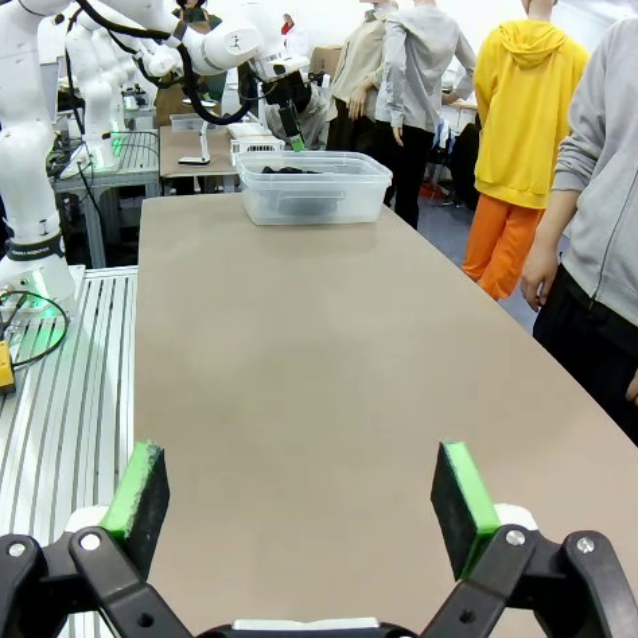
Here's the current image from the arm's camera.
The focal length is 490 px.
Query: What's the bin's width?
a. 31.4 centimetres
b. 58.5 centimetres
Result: a. 31.4 centimetres
